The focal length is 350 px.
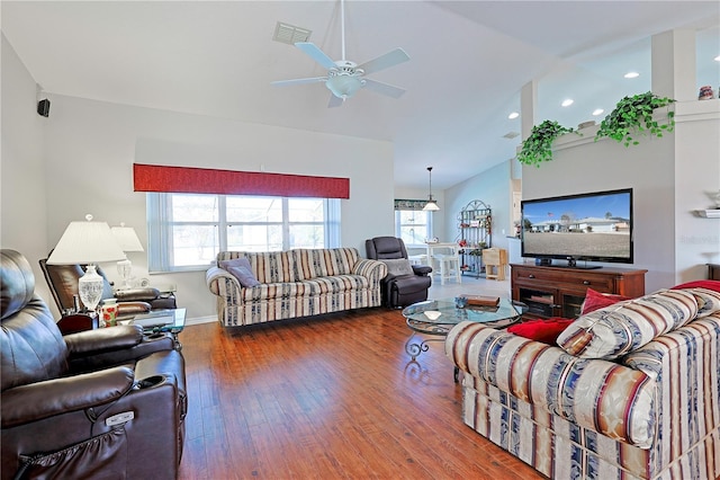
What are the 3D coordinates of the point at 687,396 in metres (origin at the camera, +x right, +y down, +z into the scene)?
(1.35, 0.64, 1.43)

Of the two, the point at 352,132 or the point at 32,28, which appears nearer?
the point at 32,28

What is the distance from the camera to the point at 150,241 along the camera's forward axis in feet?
14.0

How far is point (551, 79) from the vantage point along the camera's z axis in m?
4.56

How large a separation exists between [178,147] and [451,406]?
4186mm

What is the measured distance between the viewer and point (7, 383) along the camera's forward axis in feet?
4.10

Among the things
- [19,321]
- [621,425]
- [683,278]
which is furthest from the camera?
[683,278]

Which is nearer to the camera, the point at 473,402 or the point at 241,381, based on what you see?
the point at 473,402

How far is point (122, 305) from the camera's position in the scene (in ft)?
9.06

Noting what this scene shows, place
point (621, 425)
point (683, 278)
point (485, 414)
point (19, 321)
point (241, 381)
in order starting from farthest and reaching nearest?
1. point (683, 278)
2. point (241, 381)
3. point (485, 414)
4. point (19, 321)
5. point (621, 425)

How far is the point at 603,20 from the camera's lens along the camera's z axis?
325 cm

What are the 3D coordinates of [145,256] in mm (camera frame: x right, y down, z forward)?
(-2611, 199, 4234)

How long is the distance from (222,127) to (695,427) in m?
5.08

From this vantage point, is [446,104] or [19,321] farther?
[446,104]

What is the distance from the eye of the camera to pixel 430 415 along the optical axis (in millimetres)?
2184

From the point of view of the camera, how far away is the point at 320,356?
10.6 ft

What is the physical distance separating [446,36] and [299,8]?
1520 mm

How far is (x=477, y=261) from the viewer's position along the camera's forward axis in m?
9.16

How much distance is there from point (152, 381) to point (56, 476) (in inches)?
15.2

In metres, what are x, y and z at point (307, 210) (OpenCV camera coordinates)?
(-0.82, -0.47, 5.46)

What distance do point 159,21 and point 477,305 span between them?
372 centimetres

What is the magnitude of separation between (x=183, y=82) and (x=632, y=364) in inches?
173

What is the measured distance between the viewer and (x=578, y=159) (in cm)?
425
